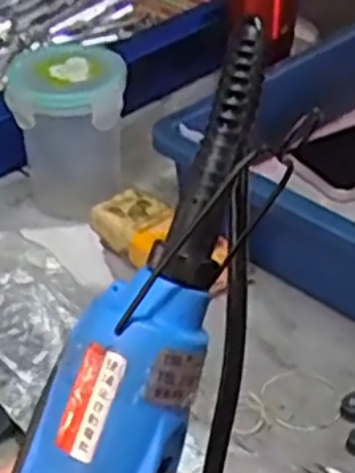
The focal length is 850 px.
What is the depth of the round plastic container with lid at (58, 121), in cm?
61.3
